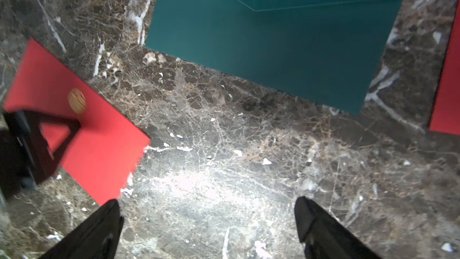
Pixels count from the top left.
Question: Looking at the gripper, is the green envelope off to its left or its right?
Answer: Right.

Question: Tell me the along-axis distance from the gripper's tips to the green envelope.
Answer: 5 in.

